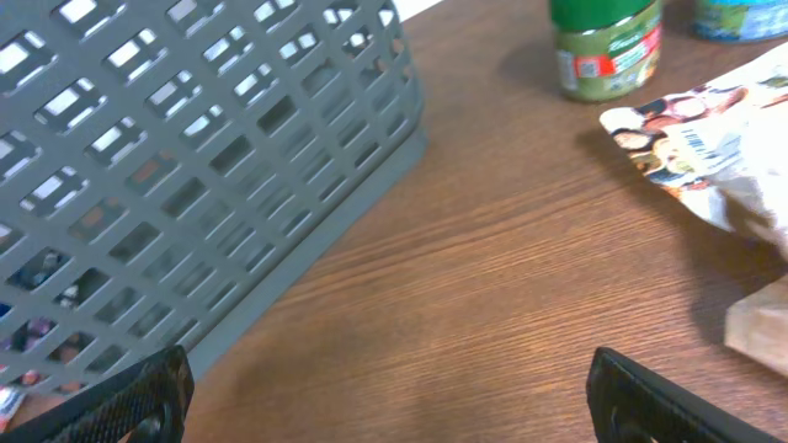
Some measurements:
**Question:** Which border of the image, right or left, is nearer to the green-lidded jar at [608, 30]?
**Answer:** Right

**Question:** If the image is split into two equal columns numbered 0 and 1 from the left, which holds the green-lidded jar, column 0 or column 1?
**Answer:** Column 1

